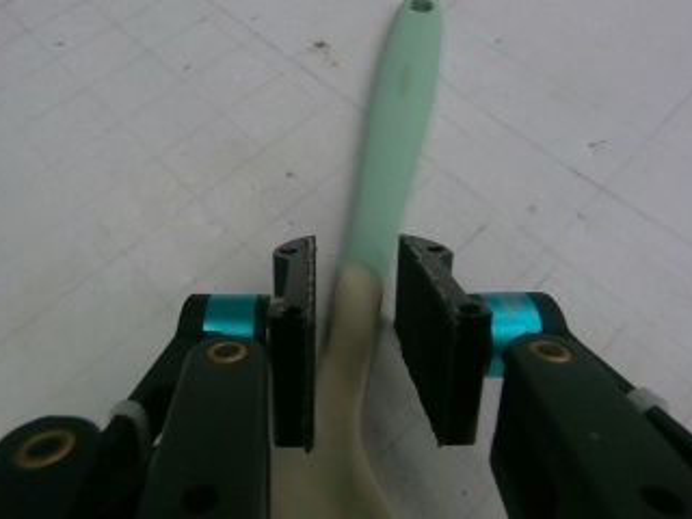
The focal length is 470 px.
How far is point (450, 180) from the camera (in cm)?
12.4
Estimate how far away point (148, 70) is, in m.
0.147
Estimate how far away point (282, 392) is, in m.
0.072
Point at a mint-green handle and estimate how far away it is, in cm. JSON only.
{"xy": [409, 59], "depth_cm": 14.4}
